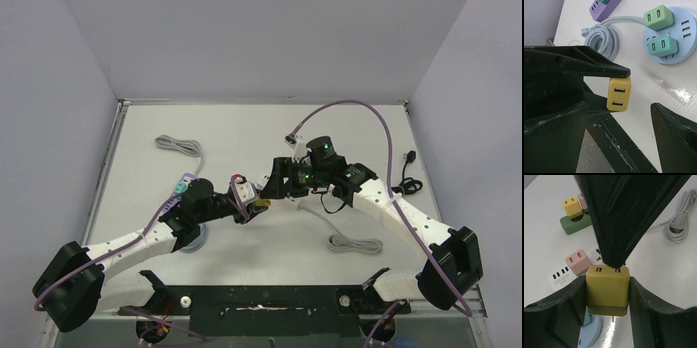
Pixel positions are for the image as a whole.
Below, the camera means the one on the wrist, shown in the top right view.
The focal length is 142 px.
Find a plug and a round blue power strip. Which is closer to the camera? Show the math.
Plug: pixel (619, 93), depth: about 16.3 cm
Round blue power strip: pixel (690, 39), depth: about 24.5 cm
Depths: 16.3 < 24.5
Closer to the camera: plug
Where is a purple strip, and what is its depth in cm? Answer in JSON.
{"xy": [602, 6], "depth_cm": 37.6}
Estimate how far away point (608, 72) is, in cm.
15.9
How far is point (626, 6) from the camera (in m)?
0.362
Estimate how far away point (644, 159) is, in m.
0.361
